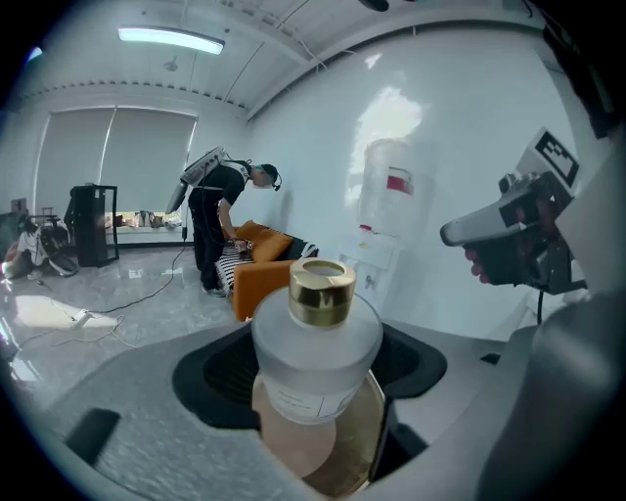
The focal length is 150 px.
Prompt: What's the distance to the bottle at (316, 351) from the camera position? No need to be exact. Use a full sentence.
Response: The bottle at (316, 351) appears at a camera distance of 7 cm.

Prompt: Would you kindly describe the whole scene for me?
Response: The room has pale walls, a glossy floor, a ceiling light and large windows covered by blinds. A person in dark clothes with equipment on their back is bending over an orange seat with cushions, near a water dispenser. Cables run across the floor, and a dark cabinet stands near the windows.

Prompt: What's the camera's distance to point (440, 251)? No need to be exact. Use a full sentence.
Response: The distance between the lens and point (440, 251) is 65 cm.

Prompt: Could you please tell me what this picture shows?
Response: It is a wide-angle view of a bright room, with a gripper around a frosted bottle in the foreground and a person leaning over some orange furniture behind it.

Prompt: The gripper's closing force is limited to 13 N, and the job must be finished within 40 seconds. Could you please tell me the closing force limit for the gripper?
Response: The closing force limit is 13 N.

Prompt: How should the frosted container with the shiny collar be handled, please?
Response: Gently, keeping it upright.

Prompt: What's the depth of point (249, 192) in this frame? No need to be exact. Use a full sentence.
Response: Point (249, 192) sits 226 cm from the camera.

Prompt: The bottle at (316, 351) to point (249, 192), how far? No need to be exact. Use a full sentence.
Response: The Euclidean distance from the bottle at (316, 351) to point (249, 192) measures 264 cm.

